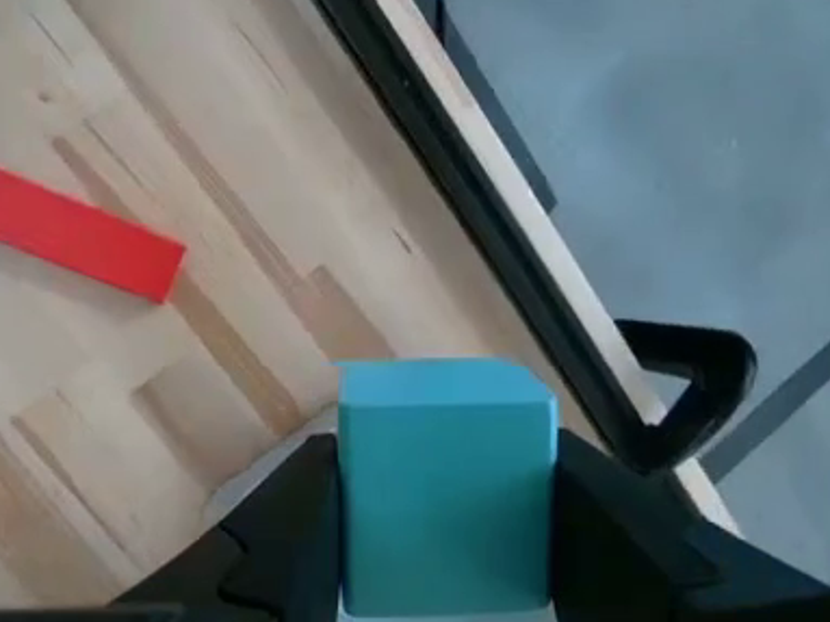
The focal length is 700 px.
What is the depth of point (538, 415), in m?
0.093
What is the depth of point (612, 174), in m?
1.352
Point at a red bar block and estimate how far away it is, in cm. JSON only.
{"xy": [20, 213], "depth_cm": 30.2}
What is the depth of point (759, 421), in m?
1.486
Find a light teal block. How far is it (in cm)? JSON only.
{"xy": [445, 419], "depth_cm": 9.3}
